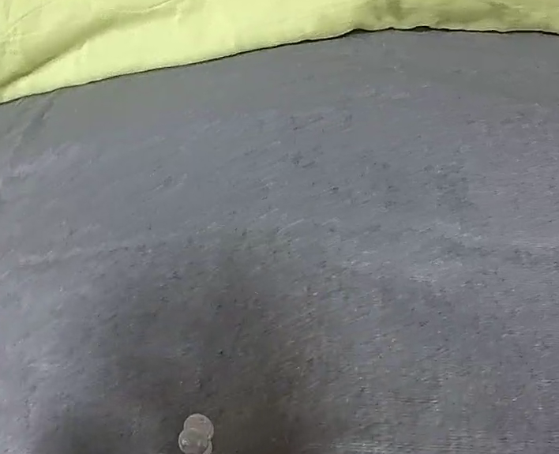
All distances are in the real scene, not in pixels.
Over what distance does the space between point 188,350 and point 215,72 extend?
23.2 cm

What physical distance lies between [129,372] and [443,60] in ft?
1.003

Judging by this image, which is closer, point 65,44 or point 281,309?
point 281,309

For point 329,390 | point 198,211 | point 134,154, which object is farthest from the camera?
point 134,154

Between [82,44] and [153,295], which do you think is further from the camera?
[82,44]

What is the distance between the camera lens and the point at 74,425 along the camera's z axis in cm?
19.0

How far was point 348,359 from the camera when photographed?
19.8 centimetres

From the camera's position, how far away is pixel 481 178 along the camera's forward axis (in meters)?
0.260

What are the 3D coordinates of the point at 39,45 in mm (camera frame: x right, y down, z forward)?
(-194, -170, 367)

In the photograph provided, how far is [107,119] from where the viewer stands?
0.341 m

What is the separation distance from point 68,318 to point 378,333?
153 mm

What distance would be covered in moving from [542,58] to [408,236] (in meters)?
0.237

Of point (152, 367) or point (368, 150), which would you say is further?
point (368, 150)

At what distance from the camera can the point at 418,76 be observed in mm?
327

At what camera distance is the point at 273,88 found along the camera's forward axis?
333 mm

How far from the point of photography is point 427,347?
19.9 cm

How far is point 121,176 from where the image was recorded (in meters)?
0.295

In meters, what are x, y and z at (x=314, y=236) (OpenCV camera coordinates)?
(0.017, 0.004, 0.243)

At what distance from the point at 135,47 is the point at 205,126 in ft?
0.412

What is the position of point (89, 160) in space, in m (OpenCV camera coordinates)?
(-0.126, -0.049, 0.312)

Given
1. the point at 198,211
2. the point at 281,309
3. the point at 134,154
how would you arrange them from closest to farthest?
the point at 281,309 → the point at 198,211 → the point at 134,154

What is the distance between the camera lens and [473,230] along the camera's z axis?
9.35 inches

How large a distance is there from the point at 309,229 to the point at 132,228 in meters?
0.098
